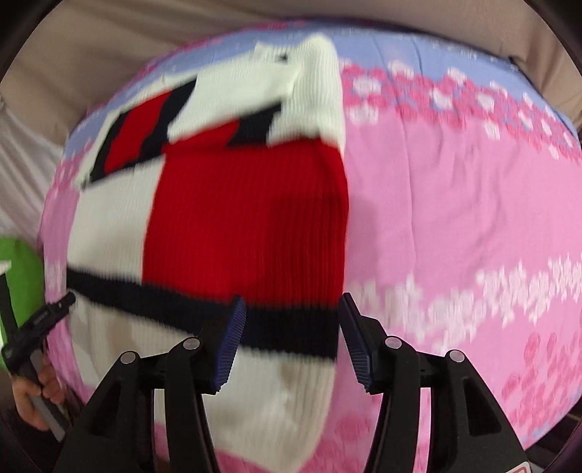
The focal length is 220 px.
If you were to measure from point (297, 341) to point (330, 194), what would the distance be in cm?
12.5

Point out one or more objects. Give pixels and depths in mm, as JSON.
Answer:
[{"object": "sweater", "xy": [240, 225], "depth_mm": 199}, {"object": "bedspread", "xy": [454, 218], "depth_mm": 176}]

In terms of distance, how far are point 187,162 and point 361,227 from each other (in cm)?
20.2

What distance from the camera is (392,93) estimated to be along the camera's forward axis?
0.702 ft

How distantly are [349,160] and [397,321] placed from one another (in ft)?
0.505

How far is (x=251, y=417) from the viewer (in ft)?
0.536

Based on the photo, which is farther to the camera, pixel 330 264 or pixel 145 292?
pixel 145 292

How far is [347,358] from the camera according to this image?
0.559ft

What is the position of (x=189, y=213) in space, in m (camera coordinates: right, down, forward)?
(-0.106, -0.032, 0.213)

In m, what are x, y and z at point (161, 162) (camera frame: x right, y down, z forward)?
(-0.167, -0.105, 0.237)

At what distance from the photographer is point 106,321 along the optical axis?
8.05 inches

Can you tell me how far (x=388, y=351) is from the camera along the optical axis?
71 mm

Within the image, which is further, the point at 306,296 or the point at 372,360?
the point at 306,296

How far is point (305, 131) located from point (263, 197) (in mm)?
75

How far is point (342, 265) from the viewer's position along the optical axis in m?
0.176

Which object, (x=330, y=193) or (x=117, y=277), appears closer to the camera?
(x=330, y=193)

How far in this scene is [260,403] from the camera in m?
0.165

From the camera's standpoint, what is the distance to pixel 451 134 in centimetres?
19.2
